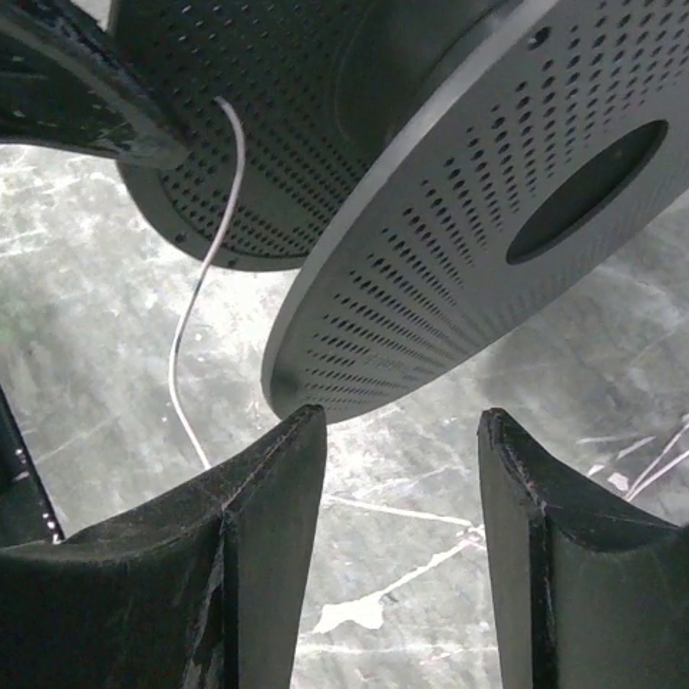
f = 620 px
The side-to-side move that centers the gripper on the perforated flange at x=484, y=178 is 16 mm to the right.
